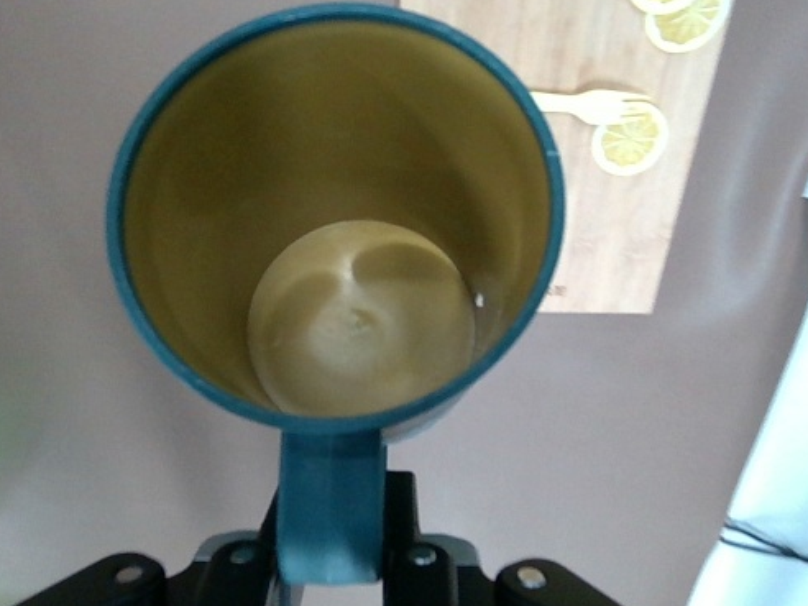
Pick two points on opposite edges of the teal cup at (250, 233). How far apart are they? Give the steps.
True span ≈ 7.7 cm
Opposite edges: (119, 155), (483, 372)
Span in the image = √((483 - 119)² + (372 - 155)²) = 424 px
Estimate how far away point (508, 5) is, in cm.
45.5
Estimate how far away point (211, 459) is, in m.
0.719
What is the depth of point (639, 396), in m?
0.658
